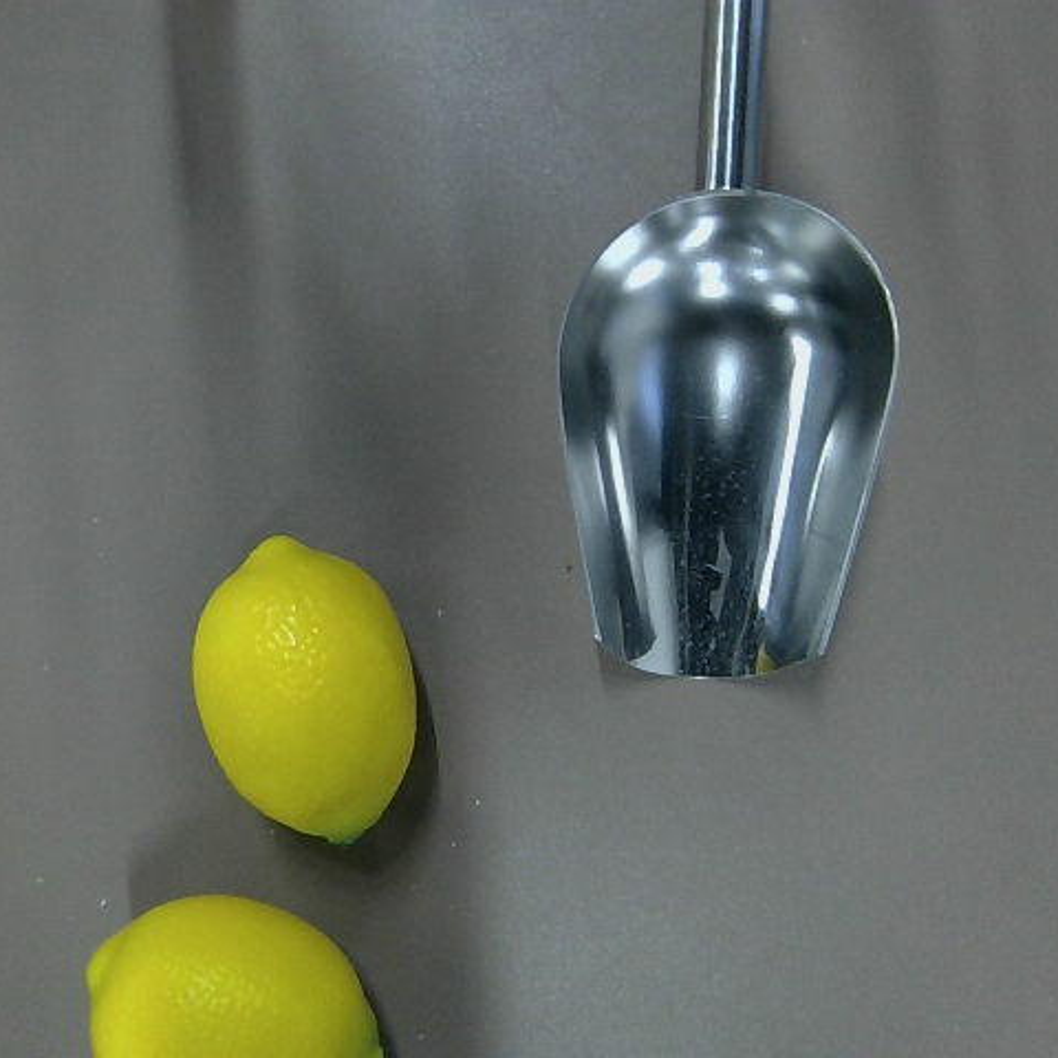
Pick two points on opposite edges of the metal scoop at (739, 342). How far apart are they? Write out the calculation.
Real size ≈ 9.6 cm
Edges: (570, 312), (895, 371)
Apparent size = √((895 - 570)² + (371 - 312)²) = 330 px
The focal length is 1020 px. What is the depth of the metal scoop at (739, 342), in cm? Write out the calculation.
Distance = focal length · real size / apparent size = 1020 · 9.6 / 330 = 29.7 cm
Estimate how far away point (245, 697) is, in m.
0.287
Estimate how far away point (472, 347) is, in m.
0.347
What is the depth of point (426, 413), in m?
0.348
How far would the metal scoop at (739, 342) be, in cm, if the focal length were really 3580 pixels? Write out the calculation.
Distance = focal length · real size / apparent size = 3580 · 9.6 / 330 = 104.1 cm
